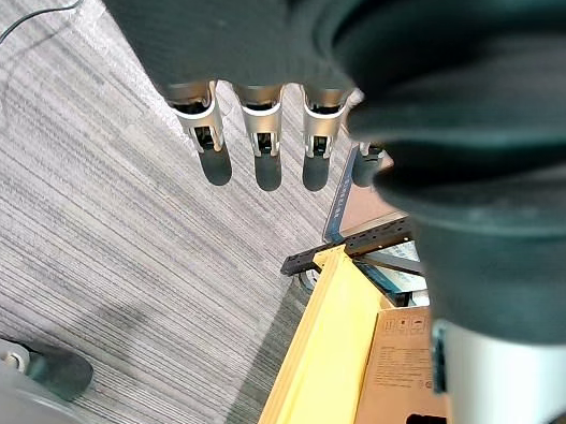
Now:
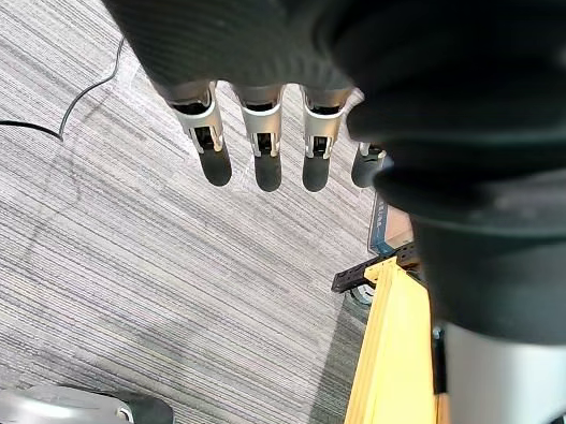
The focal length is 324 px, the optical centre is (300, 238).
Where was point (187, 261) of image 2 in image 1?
[131, 218]
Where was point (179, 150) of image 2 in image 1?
[139, 102]
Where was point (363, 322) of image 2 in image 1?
[305, 306]
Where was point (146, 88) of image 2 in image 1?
[112, 30]
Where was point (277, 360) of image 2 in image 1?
[214, 332]
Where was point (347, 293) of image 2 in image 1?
[295, 277]
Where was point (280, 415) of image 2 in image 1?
[209, 387]
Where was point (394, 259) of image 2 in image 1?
[343, 246]
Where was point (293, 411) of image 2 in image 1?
[223, 384]
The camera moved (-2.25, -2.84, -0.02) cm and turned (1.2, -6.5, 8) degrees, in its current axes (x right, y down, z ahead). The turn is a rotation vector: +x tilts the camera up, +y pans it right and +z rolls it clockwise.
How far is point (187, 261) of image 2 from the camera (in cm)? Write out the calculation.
Match in image 1: (131, 218)
Lens distortion: small
With the camera's turn undone = (131, 218) rotated by (-1.2, 6.5, -8) degrees = (175, 246)
Shift in y = 246 - 261 = -15 px
Pixels from centre = 246 - 238 = 8 px
Depth = (focal length * move down - pixels from centre * move ahead) / shift = (324 * (-2.84) - 8 * (-0.02)) / (-15) = (-920.16 - (-0.16)) / (-15) = -920 / (-15) = 61.3 cm
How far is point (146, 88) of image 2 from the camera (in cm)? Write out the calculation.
Match in image 1: (112, 30)
Lens distortion: small
With the camera's turn undone = (112, 30) rotated by (-1.2, 6.5, -8) degrees = (136, 75)
Shift in y = 75 - 88 = -13 px
Pixels from centre = 75 - 238 = -163 px
Depth = (focal length * move down - pixels from centre * move ahead) / shift = (324 * (-2.84) - (-163) * (-0.02)) / (-13) = (-920.16 - 3.26) / (-13) = -923.42 / (-13) = 71.0 cm
